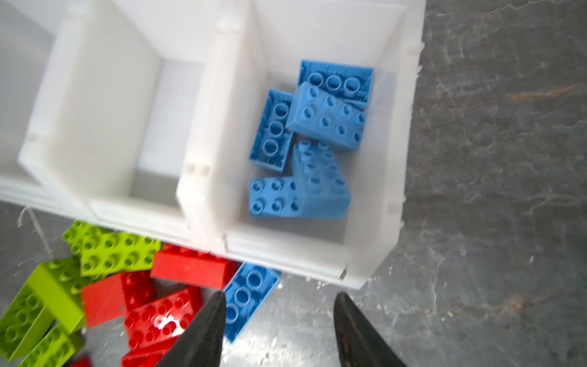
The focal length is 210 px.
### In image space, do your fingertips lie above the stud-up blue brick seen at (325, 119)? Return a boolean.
false

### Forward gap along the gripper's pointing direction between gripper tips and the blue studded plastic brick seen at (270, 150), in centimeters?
11.4 cm

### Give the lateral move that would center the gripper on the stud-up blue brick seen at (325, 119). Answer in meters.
right 0.036 m

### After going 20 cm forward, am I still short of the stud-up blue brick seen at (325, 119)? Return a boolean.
false

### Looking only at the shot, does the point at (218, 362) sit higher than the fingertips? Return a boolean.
false

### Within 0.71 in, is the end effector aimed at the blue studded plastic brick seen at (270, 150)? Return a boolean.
false

